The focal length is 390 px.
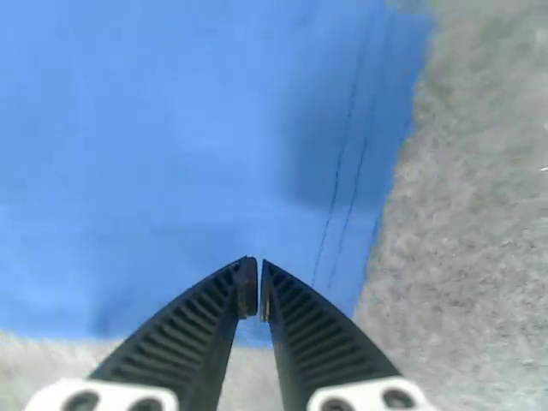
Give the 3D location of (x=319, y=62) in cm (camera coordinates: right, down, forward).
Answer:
(1.5, -5.6, 15.1)

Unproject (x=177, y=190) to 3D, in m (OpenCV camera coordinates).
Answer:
(-0.045, -0.007, 0.167)

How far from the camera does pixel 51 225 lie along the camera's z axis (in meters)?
0.174

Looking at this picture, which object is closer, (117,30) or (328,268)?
(117,30)

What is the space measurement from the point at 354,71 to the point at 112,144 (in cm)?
10.3

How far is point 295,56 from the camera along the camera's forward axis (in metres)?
0.149

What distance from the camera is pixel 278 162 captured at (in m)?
0.161

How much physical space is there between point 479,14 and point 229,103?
0.100 meters

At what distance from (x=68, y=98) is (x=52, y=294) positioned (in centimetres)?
9.5

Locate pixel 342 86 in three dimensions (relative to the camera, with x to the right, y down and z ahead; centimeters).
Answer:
(2.4, -4.8, 15.5)

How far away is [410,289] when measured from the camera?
0.627 ft

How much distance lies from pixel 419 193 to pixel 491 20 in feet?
0.237

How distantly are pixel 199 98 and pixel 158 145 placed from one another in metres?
0.026

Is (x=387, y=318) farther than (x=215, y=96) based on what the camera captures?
Yes

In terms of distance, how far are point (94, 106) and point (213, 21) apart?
5.8 cm

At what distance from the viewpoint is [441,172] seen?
169 mm

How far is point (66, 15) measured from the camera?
0.468 ft

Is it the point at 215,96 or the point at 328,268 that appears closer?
the point at 215,96

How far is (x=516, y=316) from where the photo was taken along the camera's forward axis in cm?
19.6

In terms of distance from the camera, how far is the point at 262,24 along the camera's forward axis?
0.145m

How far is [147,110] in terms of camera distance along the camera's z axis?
154 millimetres
